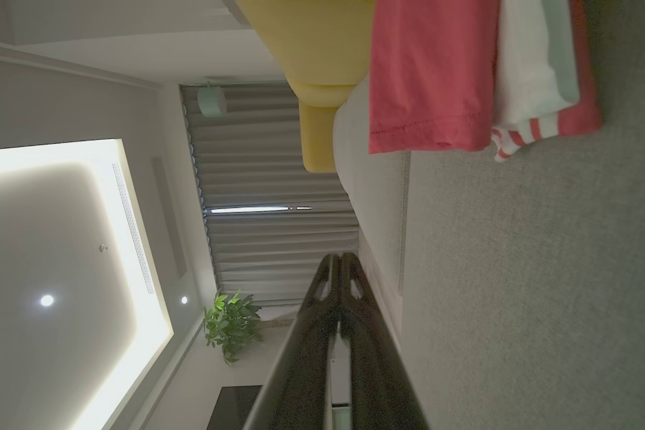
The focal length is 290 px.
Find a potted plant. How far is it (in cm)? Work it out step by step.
Location: (232, 317)
Edges: (230, 299), (235, 361)
Span in the image = sqrt((235 - 230)^2 + (361 - 299)^2) = 62 px
Actual span: about 70.4 cm
Distance from the camera = focal length * actual span / span in the image = 290 * 70.4 / 62 = 329.3 cm
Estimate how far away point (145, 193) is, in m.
3.018
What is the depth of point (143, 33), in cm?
147.1
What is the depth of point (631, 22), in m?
0.100
